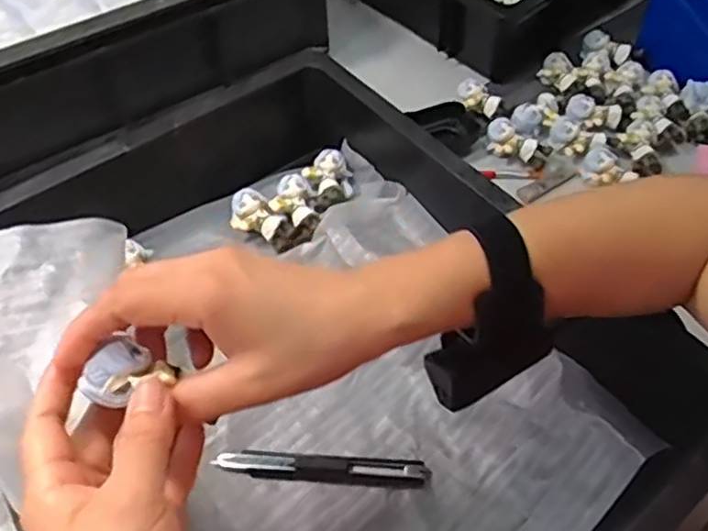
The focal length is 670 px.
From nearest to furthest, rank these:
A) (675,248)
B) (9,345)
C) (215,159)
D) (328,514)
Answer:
(675,248)
(9,345)
(328,514)
(215,159)

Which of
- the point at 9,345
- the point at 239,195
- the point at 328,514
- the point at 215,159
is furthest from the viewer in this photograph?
the point at 215,159

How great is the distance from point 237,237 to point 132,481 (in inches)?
13.19

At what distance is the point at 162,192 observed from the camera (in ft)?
2.189

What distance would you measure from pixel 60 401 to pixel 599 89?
21.74 inches

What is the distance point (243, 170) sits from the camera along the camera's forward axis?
2.147 ft

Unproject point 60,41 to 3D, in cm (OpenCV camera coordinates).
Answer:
(-22.0, -16.8, 54.2)

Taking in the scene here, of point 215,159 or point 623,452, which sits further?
point 215,159

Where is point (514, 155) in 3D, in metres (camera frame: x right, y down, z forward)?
(0.149, -0.102, 0.619)

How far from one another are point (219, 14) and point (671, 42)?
1.384 ft

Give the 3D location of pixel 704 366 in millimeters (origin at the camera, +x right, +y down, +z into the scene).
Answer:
(216, 62, 395)

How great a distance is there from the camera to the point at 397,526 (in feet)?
1.397

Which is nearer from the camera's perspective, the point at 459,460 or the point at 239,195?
the point at 459,460

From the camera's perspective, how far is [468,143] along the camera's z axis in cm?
63.2

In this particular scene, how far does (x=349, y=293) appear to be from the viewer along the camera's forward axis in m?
0.313

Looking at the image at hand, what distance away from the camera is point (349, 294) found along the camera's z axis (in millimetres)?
312

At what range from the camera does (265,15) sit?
64.5cm

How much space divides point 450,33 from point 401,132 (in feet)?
0.692

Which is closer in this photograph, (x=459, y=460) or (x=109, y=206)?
(x=459, y=460)

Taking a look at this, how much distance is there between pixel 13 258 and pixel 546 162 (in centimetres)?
43.6

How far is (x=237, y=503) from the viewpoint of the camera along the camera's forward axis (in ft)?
1.425

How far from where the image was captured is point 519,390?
0.442 m

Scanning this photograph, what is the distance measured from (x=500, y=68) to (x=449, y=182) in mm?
226
